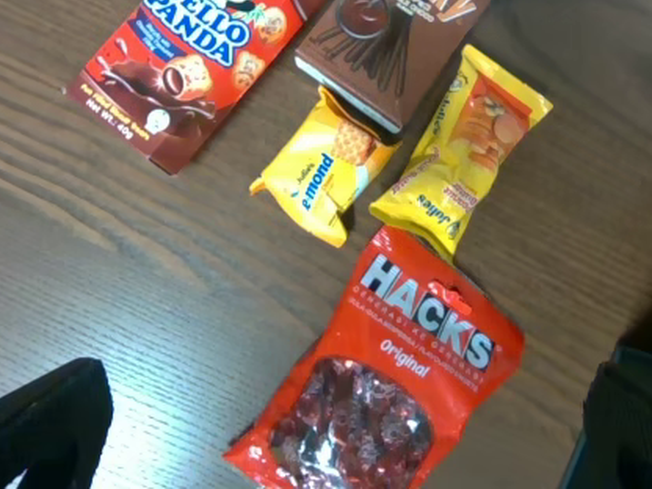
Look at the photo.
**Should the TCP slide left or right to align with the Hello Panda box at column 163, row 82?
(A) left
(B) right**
(A) left

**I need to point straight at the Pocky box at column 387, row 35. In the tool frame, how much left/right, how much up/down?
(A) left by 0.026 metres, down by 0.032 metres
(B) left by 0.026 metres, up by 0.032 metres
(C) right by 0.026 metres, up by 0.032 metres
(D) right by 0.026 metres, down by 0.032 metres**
(C) right by 0.026 metres, up by 0.032 metres

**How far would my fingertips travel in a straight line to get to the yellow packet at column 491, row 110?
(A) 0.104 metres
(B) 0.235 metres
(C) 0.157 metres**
(B) 0.235 metres

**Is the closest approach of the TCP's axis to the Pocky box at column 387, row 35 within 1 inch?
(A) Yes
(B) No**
(B) No

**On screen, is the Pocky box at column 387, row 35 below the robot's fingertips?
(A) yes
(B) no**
(B) no

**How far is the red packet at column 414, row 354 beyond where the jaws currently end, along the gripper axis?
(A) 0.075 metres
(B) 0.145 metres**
(B) 0.145 metres

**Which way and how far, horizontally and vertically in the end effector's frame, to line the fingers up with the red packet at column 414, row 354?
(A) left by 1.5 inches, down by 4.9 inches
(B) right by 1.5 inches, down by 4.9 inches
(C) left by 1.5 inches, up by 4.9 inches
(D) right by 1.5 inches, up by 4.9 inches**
(B) right by 1.5 inches, down by 4.9 inches

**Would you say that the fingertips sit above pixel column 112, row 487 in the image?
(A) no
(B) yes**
(B) yes

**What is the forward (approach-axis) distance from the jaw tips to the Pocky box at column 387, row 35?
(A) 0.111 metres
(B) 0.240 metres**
(B) 0.240 metres

